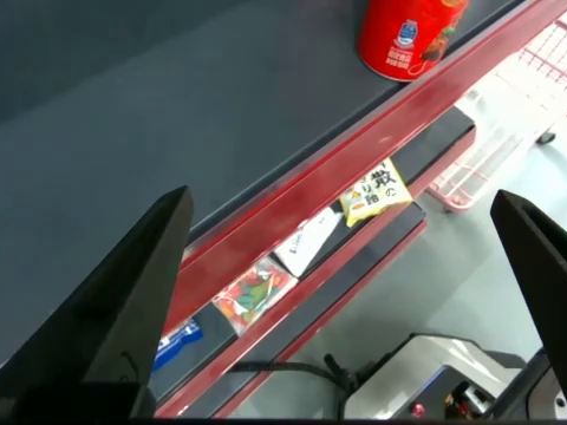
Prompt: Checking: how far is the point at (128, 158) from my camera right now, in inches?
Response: It's roughly 9.9 inches from the lens.

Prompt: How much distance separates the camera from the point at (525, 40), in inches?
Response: The depth is 14.1 inches.

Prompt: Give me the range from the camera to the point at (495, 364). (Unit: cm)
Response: 88.5 centimetres, roughly.

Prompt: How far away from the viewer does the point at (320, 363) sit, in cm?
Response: Somewhere near 104.2 centimetres.

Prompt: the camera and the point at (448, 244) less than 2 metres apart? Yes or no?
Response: yes

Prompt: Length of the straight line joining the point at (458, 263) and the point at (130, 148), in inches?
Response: Looks like 46.0 inches.

